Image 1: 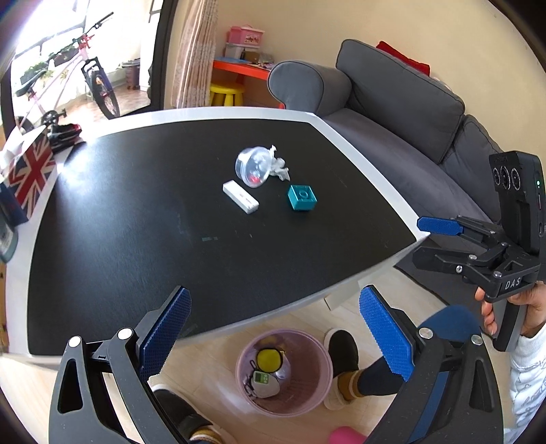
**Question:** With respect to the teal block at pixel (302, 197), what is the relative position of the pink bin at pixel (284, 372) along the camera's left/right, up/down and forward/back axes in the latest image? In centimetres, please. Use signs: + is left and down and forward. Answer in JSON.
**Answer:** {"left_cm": 1.3, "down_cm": 46.1, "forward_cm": 22.1}

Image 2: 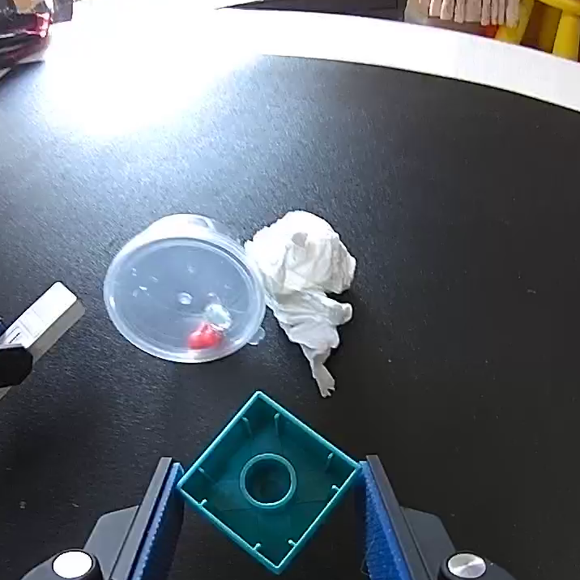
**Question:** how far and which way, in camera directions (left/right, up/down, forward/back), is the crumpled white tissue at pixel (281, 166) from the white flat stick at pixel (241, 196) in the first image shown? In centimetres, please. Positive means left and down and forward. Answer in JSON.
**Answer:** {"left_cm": -5.6, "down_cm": -6.1, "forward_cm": 5.4}

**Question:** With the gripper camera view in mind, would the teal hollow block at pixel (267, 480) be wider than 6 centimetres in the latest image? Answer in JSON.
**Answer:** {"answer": false}

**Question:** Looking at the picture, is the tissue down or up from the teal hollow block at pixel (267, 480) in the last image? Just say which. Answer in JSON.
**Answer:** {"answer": "up"}

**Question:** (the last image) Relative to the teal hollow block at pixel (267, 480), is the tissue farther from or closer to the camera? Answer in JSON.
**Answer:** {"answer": "farther"}

